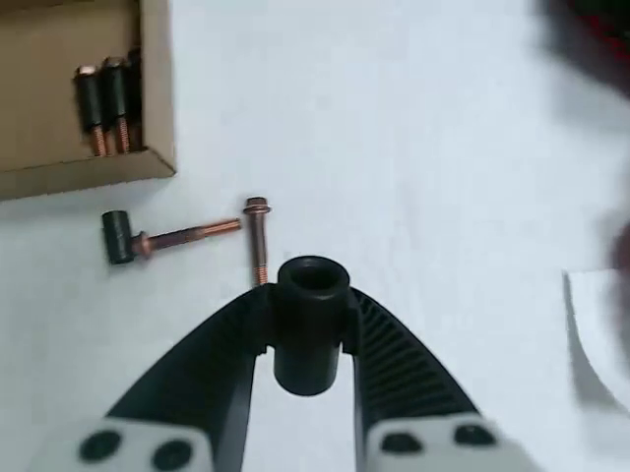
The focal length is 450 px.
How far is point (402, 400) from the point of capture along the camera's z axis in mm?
87

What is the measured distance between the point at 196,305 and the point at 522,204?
228mm

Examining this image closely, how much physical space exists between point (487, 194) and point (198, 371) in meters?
0.256

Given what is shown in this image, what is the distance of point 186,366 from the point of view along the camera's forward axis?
9.6 centimetres

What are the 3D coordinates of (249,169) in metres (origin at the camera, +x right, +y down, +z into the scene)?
(-0.043, -0.041, 0.309)

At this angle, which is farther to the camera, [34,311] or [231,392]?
[34,311]

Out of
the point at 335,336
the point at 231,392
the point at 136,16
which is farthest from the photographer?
the point at 136,16

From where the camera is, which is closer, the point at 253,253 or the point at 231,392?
the point at 231,392

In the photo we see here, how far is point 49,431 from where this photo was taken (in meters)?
0.295

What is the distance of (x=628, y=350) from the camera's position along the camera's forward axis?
283mm

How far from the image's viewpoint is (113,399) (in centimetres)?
29.5

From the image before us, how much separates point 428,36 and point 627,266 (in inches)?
8.04

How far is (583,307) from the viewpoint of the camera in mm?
289

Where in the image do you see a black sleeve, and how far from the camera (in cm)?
(310, 319), 12.0 cm

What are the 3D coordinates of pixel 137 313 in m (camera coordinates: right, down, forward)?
(-0.117, 0.057, 0.301)

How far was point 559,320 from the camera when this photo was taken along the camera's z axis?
0.949 ft

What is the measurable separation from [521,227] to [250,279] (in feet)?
0.603

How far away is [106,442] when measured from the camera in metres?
0.072
